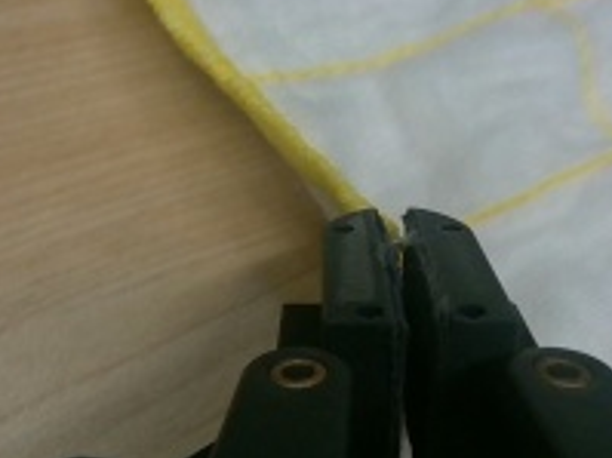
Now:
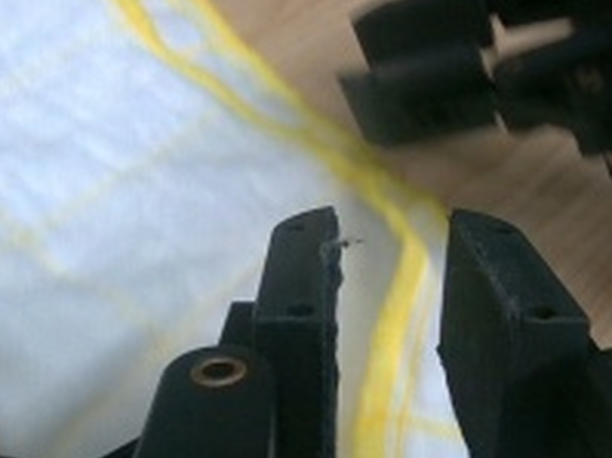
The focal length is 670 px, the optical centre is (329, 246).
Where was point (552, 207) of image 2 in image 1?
out of view
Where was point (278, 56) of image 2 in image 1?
out of view
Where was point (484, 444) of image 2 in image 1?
on the gripper
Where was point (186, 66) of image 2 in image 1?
out of view
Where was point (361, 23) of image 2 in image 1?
out of view
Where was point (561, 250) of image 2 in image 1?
out of view
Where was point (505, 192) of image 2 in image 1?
out of view
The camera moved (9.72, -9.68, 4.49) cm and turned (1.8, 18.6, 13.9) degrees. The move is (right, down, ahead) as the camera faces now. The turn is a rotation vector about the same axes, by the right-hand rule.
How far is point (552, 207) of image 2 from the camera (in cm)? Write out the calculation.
Same point in image 1: out of view, so can't triangulate
Estimated depth ~ 24.6 cm
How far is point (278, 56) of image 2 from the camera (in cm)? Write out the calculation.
Same point in image 1: out of view, so can't triangulate
Estimated depth ~ 25.2 cm
